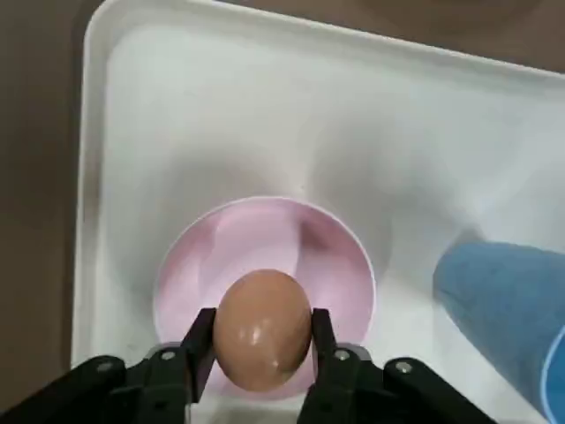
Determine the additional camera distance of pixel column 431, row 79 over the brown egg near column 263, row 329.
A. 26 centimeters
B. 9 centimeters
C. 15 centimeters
B
